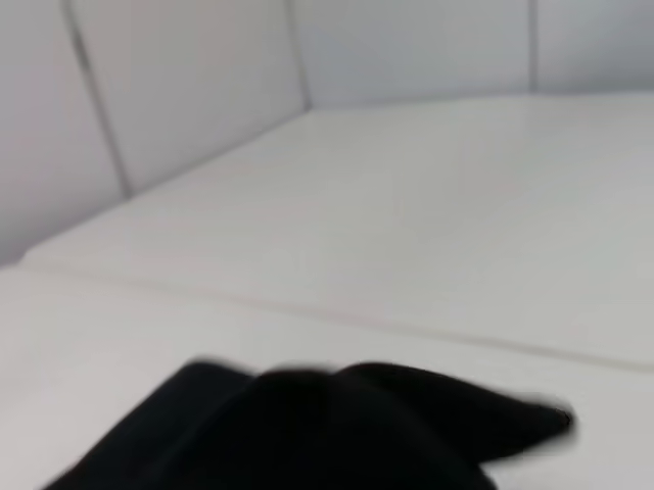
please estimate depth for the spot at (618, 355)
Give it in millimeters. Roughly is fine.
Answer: 350 millimetres.
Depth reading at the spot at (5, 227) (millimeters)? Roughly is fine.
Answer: 761 millimetres.
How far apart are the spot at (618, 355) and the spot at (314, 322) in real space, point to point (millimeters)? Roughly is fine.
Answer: 206 millimetres.
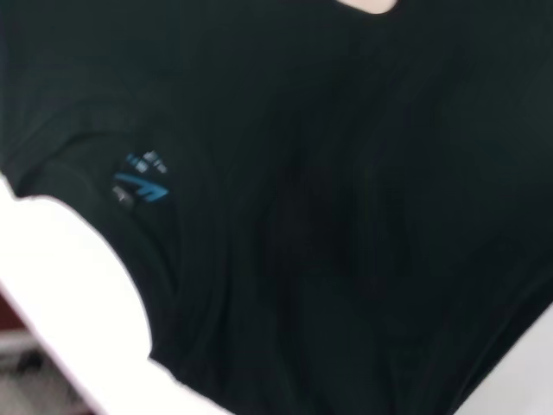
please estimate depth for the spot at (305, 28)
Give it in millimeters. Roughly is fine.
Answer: 268 millimetres.
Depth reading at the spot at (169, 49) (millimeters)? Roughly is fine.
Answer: 307 millimetres.
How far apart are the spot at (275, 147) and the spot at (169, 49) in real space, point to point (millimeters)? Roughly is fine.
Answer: 95 millimetres.
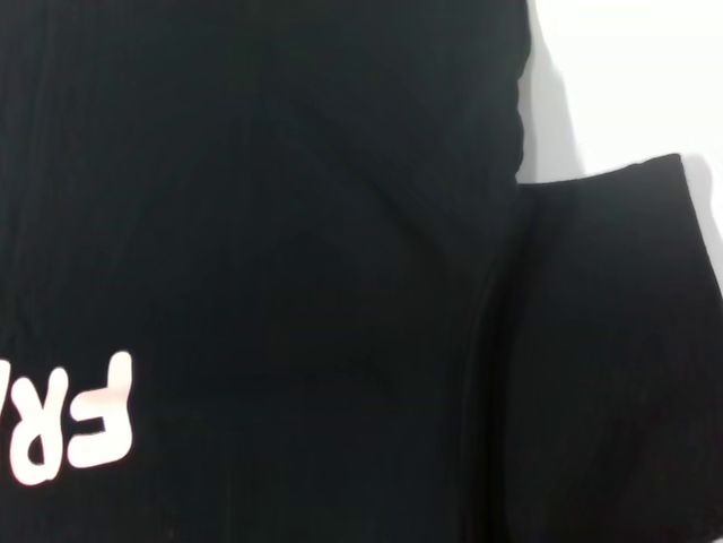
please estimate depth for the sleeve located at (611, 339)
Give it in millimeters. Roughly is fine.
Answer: 221 millimetres.
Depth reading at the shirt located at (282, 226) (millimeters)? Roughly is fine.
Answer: 292 millimetres.
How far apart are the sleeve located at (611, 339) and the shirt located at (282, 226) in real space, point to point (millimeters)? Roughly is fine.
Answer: 141 millimetres.
